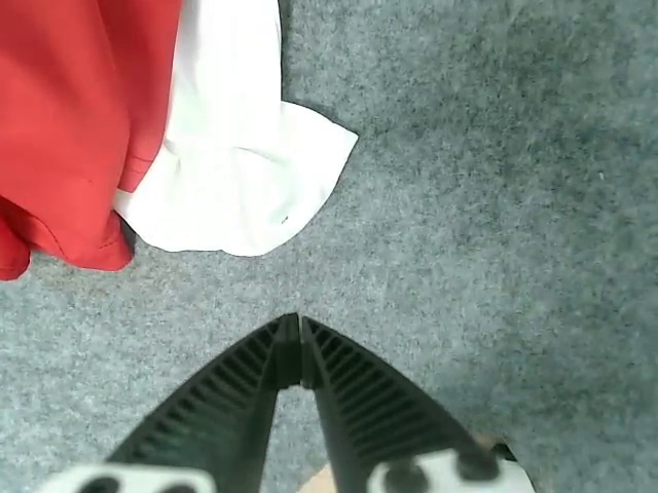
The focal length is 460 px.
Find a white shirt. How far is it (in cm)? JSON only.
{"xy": [248, 154], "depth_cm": 20.3}
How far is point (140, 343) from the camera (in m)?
0.244
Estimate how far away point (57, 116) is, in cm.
15.0
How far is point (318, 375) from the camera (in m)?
0.110
